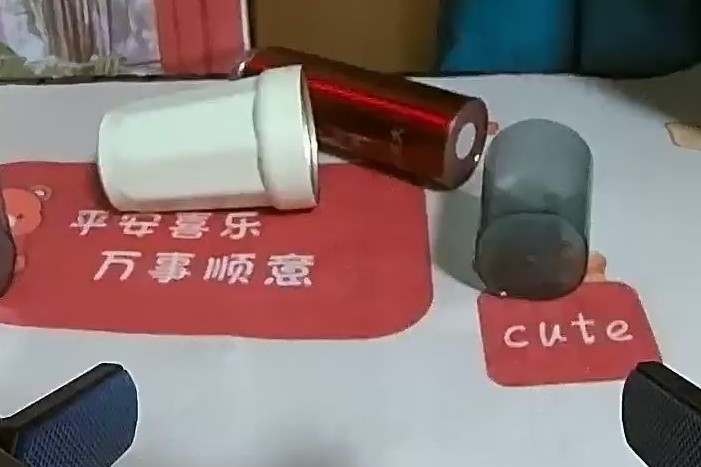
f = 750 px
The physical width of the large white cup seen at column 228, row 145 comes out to 3.1 inches.
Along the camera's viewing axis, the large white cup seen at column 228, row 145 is 17.2 inches out.
